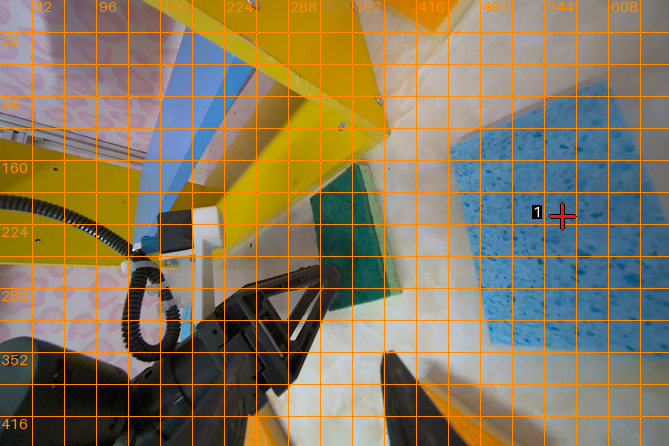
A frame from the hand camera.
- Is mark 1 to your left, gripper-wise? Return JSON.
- {"value": false}
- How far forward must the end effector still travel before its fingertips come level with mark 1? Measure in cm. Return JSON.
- {"value_cm": 5.2}
